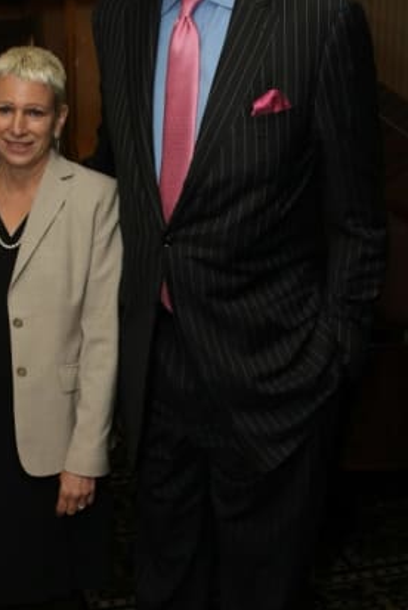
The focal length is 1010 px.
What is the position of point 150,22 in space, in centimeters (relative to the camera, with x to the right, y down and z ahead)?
(-10, -55, 195)

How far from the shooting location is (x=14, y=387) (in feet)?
6.75

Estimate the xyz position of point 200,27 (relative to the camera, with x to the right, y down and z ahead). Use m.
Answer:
(-0.01, -0.52, 1.90)

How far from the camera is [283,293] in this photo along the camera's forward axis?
1.91 meters

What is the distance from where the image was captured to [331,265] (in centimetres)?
195

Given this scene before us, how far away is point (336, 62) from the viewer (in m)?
1.79

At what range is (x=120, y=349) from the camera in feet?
6.82

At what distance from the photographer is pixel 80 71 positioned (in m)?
6.20

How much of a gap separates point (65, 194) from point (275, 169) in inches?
18.8

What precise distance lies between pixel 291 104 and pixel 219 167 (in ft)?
0.56

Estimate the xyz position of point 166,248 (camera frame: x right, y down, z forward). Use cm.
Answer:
(-7, -10, 185)

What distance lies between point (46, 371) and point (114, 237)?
309 millimetres

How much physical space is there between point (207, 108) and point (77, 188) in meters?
0.38

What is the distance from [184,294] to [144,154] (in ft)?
0.90

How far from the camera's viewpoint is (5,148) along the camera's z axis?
80.6 inches

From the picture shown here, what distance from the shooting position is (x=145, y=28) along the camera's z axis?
76.8 inches

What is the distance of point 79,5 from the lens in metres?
6.12

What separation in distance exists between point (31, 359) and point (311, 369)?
565 mm
